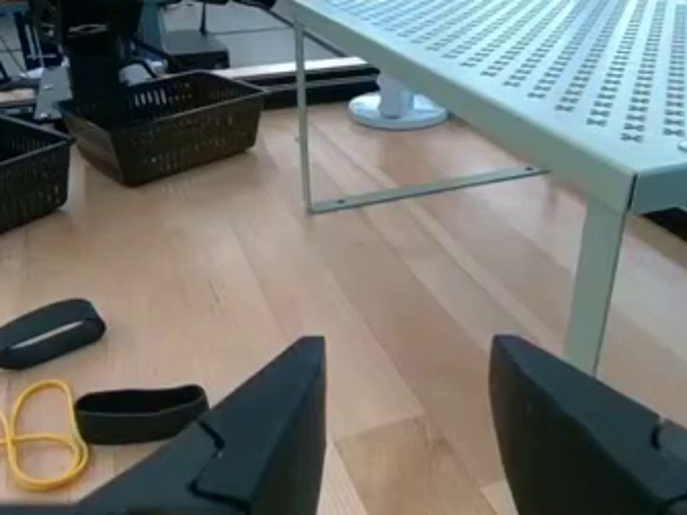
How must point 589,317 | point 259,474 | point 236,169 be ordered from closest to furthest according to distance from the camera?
point 259,474 → point 589,317 → point 236,169

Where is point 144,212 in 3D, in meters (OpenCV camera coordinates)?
(-0.150, -0.034, 0.505)

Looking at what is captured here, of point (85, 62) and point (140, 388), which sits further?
point (85, 62)

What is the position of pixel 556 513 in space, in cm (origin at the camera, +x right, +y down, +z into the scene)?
(2.6, 3.1, 8.2)

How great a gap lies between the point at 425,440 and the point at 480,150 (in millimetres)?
368

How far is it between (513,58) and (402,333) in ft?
0.517

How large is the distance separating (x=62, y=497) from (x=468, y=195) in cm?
35.9

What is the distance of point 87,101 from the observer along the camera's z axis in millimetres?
594

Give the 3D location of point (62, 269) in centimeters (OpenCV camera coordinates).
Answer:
(-18.2, 0.8, 43.3)

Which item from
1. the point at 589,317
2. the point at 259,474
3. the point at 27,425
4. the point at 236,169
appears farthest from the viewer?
the point at 236,169

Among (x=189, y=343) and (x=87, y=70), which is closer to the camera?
(x=189, y=343)

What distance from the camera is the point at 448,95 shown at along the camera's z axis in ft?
0.836

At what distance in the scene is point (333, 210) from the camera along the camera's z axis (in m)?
0.505

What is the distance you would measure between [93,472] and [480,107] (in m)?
0.217

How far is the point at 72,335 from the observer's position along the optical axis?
0.354 metres

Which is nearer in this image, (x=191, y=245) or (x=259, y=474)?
(x=259, y=474)

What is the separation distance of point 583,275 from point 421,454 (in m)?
0.127

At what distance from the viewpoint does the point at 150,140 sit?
53.0cm

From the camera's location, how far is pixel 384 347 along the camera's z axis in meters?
0.357

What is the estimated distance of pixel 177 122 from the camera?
539mm

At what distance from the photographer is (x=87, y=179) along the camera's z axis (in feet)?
1.839

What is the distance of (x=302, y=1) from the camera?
1.356 feet

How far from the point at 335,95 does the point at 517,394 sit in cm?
68.0
